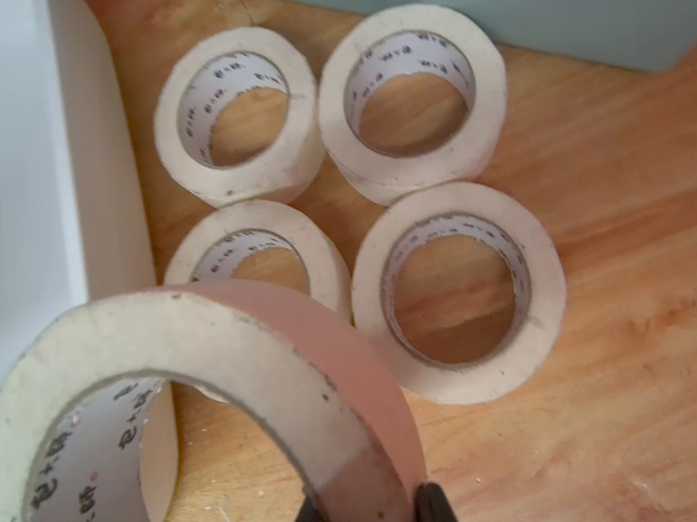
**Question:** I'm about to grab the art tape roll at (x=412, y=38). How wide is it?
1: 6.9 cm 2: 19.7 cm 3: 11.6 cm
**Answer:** 3: 11.6 cm

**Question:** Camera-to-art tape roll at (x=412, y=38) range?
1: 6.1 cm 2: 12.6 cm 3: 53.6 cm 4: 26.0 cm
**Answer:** 4: 26.0 cm

